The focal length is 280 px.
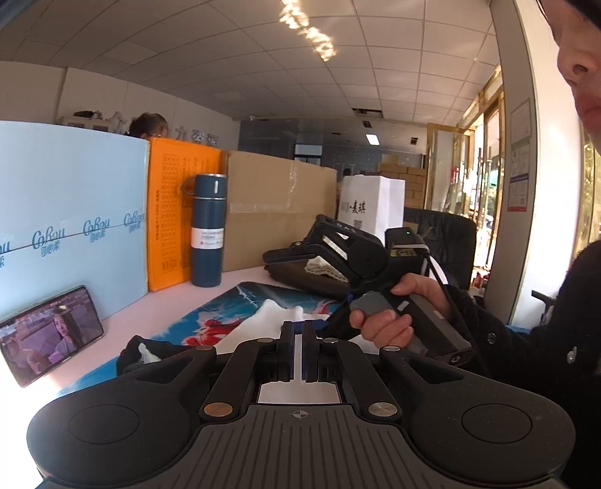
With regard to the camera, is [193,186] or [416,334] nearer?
[416,334]

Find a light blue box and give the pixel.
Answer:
(71, 225)

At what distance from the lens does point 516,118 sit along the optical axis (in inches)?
44.52

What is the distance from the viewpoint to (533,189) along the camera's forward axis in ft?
3.23

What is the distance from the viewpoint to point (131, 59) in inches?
97.04

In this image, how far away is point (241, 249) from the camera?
0.66 metres

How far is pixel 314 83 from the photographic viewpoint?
3621 millimetres

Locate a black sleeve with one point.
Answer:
(150,352)

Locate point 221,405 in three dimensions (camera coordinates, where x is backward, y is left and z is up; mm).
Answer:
(-61, 20, -36)

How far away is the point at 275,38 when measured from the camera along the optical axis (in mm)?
2346

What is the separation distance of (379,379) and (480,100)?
165.08 inches

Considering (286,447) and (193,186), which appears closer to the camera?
(286,447)

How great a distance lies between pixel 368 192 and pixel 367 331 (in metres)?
0.64

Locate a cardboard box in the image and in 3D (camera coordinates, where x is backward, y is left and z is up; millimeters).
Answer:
(278, 210), at (-715, 59, 125)

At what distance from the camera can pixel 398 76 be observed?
2.94 m

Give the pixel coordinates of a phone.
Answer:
[49, 333]

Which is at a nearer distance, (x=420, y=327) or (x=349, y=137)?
(x=420, y=327)

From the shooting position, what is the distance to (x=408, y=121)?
4.77m

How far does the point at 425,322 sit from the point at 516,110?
5.644ft

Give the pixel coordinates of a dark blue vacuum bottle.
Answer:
[207, 229]

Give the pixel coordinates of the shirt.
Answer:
[278,316]

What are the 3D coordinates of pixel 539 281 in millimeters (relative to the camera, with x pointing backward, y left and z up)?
(-1011, -1175, -109)

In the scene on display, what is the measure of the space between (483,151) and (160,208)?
3.85m
